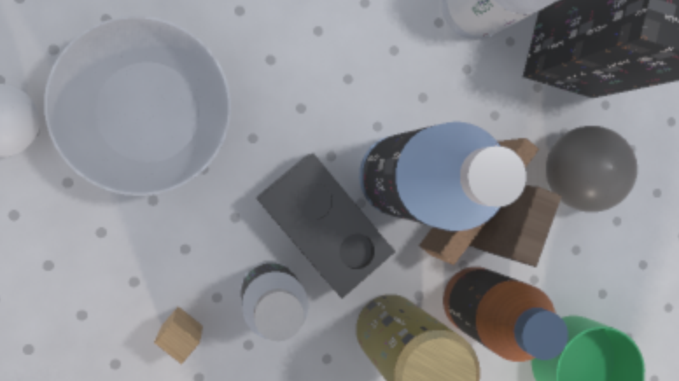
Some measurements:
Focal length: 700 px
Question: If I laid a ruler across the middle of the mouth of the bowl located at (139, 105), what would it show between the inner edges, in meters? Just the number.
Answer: 0.115

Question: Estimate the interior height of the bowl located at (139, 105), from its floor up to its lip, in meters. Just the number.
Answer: 0.049

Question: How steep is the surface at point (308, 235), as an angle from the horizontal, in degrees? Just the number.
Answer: 0

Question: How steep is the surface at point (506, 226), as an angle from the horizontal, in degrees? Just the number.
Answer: 90

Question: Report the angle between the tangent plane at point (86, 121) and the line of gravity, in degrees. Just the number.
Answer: 43

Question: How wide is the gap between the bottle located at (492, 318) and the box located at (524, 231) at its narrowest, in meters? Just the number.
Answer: 0.012

